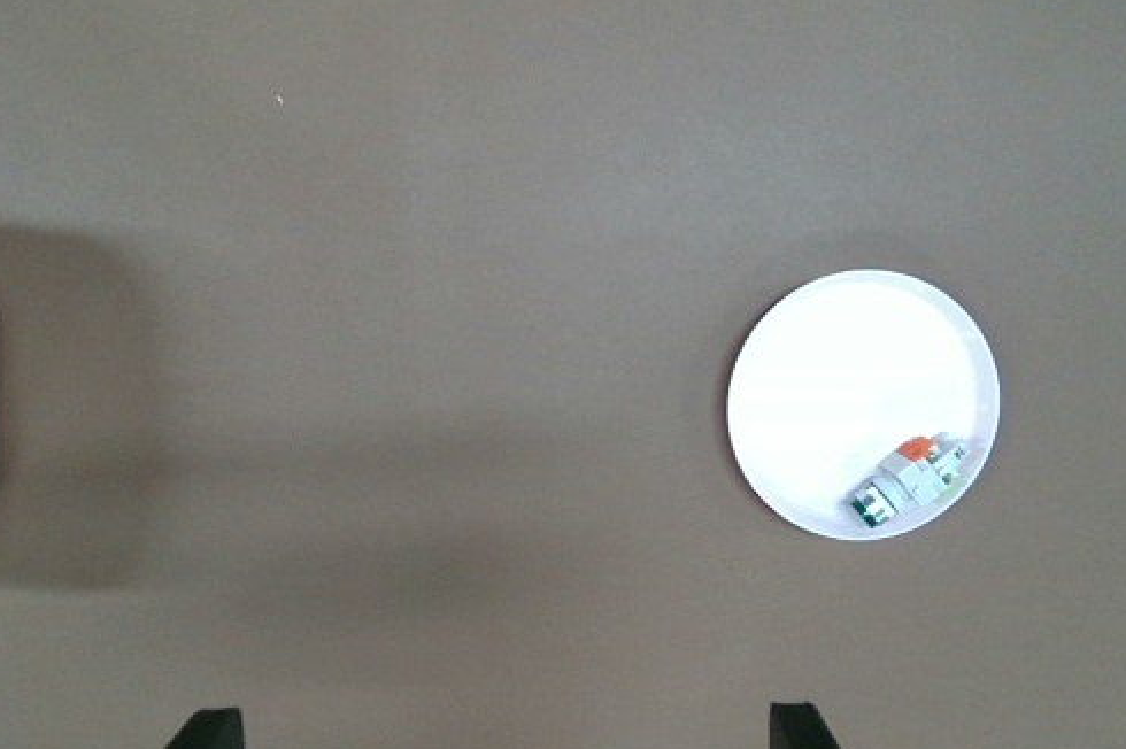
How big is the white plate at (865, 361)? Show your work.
Real span: about 18.3 cm
Edge pixels: (729, 405), (998, 405)
Span in pixels = 998 - 729 = 269 px
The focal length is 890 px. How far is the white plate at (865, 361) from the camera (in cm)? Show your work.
Depth = focal length * real span / span in pixels = 890 * 18.3 / 269 = 60.5 cm
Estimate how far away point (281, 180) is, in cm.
60.4
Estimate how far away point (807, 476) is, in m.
0.619
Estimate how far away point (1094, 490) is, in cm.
62.2
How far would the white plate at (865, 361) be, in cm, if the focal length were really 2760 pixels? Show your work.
Depth = focal length * real span / span in pixels = 2760 * 18.3 / 269 = 187.8 cm
